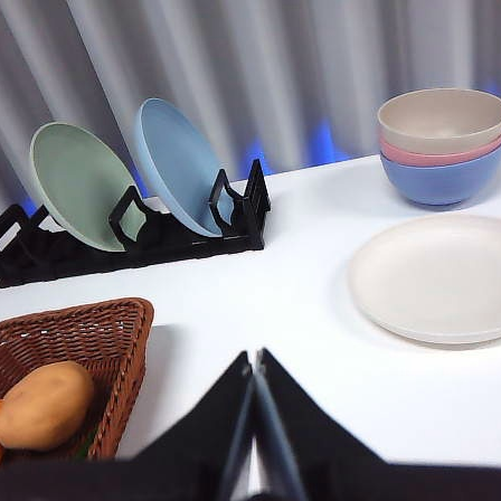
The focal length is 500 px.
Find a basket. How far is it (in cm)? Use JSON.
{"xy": [103, 336], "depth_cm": 51.7}
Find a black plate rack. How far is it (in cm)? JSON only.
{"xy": [40, 254], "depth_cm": 72.3}
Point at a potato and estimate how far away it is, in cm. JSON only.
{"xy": [43, 410], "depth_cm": 40.7}
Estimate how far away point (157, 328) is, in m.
0.572
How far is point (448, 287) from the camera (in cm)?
50.9
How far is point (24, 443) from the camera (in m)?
0.403
